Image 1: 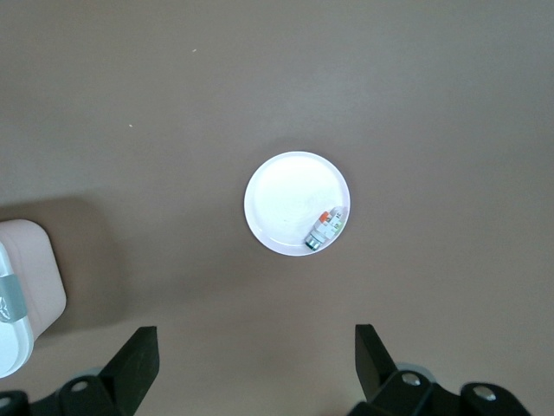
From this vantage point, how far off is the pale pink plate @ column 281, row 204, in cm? About 59.6 centimeters.
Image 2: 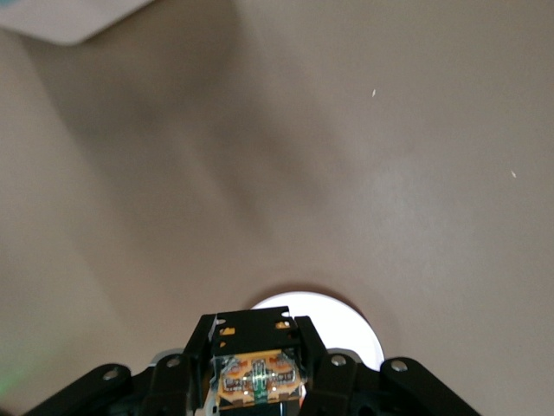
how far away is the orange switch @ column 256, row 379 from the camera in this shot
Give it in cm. About 12.3 centimeters.
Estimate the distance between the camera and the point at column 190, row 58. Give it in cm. About 37.6 centimeters.
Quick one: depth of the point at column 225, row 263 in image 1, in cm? About 61.8 centimeters.
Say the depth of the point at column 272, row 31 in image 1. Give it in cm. About 54.9 centimeters.
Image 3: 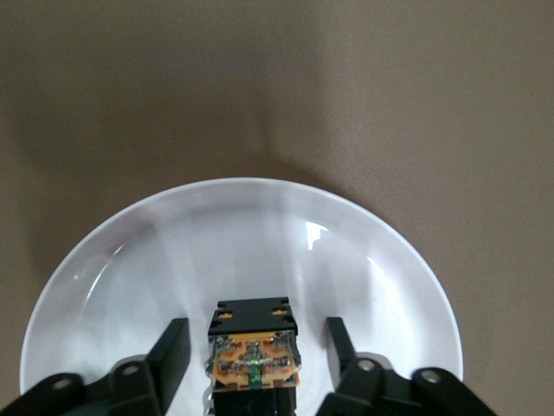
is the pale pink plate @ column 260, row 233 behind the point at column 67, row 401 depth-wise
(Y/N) Y.
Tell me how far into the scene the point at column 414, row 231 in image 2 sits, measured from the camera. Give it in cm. About 36.9 centimeters.
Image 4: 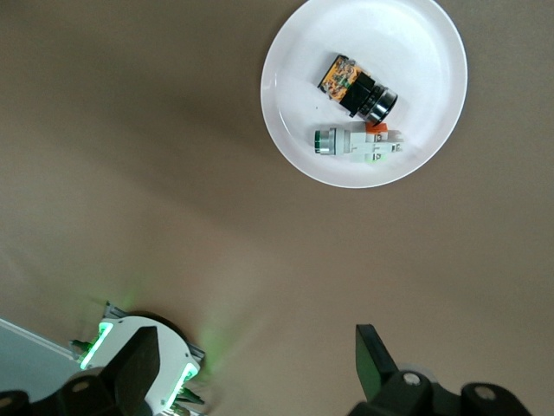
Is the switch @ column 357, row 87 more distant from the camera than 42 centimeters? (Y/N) N.
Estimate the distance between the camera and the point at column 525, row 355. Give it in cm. About 43.9 centimeters.
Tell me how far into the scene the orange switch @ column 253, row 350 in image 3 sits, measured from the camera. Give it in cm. About 12.4 centimeters.
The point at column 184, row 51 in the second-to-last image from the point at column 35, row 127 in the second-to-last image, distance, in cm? About 6.8 centimeters.
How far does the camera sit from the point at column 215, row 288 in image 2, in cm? About 41.7 centimeters.
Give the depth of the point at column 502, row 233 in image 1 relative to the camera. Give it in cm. About 61.5 centimeters.
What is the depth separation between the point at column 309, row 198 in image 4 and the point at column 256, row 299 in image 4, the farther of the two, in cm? About 9.8 centimeters.
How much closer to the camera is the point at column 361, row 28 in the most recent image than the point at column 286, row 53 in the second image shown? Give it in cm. 6.9 centimeters.
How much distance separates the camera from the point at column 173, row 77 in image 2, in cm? About 38.3 centimeters.
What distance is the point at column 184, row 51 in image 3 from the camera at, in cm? About 13.2 centimeters.
